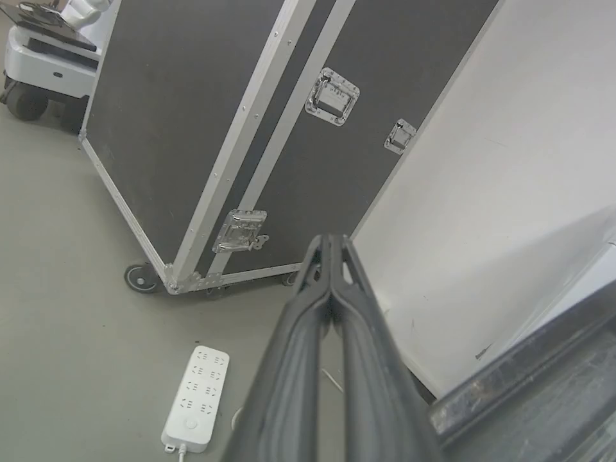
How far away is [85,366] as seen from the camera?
736 millimetres

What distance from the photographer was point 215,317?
1040 millimetres

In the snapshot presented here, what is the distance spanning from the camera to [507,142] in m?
0.900

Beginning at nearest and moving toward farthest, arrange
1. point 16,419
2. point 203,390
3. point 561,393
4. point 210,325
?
point 561,393 → point 16,419 → point 203,390 → point 210,325

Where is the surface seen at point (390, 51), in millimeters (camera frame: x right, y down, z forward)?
(224, -492, 823)

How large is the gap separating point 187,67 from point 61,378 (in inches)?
31.75

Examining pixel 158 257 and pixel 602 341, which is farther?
pixel 158 257

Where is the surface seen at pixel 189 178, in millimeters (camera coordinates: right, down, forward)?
(-314, -139, 862)

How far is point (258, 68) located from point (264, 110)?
0.293 ft

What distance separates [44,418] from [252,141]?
69.5cm

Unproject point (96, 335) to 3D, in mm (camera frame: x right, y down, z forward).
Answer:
(-524, 259, 818)

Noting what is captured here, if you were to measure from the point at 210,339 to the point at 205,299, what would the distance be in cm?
17.7

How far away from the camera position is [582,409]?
0.398 ft

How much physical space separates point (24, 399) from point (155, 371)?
0.247m

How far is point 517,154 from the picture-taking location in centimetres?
89.4

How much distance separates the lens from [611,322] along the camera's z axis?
0.448ft

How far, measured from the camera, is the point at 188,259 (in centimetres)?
87.6

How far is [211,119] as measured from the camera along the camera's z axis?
0.805m

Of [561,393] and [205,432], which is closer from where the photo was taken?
[561,393]

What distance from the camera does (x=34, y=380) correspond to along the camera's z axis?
2.177 feet

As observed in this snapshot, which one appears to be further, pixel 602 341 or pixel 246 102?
pixel 246 102

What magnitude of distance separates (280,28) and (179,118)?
0.396m

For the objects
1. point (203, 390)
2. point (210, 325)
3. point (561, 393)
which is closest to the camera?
point (561, 393)
